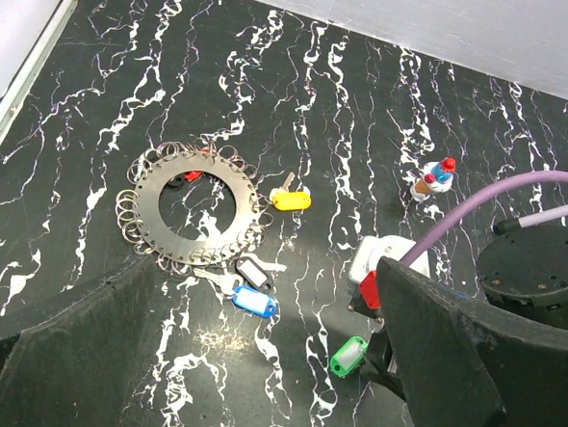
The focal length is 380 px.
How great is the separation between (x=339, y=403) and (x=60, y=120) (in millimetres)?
434

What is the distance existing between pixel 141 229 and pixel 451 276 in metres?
0.375

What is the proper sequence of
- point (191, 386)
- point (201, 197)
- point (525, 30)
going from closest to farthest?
point (191, 386) < point (201, 197) < point (525, 30)

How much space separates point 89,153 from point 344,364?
0.360 meters

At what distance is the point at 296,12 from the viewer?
0.625 metres

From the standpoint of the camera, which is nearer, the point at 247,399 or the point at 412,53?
the point at 247,399

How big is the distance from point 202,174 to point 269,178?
8.1 cm

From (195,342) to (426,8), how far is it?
1.971 ft

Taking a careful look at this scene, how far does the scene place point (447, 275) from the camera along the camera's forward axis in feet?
1.563

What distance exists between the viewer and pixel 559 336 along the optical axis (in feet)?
0.248

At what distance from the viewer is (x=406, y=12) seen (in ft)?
2.013

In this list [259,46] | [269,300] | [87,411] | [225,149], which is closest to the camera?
[87,411]

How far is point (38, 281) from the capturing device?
345mm

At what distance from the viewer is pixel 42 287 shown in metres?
0.344

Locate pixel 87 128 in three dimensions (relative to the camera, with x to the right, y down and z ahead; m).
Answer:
(-0.229, -0.098, 0.429)

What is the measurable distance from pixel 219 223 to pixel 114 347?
0.317 meters

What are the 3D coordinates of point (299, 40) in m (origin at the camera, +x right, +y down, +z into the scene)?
(0.025, -0.272, 0.596)

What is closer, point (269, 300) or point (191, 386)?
point (191, 386)

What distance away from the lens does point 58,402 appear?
0.079m

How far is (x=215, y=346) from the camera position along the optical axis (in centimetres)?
36.4

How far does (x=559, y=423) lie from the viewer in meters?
0.061

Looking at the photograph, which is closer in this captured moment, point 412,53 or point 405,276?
point 405,276

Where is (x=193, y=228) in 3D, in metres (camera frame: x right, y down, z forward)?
(-0.099, 0.017, 0.412)
